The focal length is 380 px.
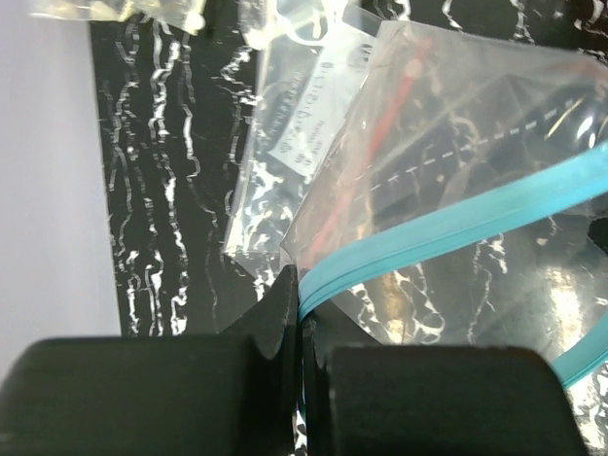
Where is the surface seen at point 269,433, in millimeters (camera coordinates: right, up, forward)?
(-6, -34, 62)

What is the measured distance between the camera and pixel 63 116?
50.2 centimetres

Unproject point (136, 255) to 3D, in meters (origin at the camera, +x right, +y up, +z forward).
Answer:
(-0.207, -0.034, 0.470)

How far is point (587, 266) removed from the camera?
27.5cm

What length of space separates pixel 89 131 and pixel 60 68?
9.7 cm

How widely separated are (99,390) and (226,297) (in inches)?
15.42

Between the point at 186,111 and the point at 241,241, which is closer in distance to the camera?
the point at 241,241

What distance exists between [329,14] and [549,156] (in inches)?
8.62

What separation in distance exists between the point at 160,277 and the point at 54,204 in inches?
6.76

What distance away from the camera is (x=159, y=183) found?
452 mm

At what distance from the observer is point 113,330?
0.49 m

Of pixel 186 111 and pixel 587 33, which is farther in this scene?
pixel 186 111

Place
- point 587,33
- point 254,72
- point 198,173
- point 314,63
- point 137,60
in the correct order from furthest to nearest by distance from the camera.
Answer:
point 137,60
point 198,173
point 254,72
point 314,63
point 587,33

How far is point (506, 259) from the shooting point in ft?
0.98

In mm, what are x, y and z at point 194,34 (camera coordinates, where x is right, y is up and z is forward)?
(-123, 217, 425)

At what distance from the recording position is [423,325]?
1.067 ft

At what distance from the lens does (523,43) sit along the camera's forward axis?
0.29 metres

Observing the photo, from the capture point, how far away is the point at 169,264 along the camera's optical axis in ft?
1.47

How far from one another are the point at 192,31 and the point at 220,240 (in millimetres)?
228

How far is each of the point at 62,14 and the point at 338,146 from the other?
352 millimetres

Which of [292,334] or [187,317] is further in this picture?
[187,317]

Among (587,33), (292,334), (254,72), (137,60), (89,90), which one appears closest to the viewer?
(292,334)

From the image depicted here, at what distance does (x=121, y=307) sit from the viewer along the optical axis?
48.3cm
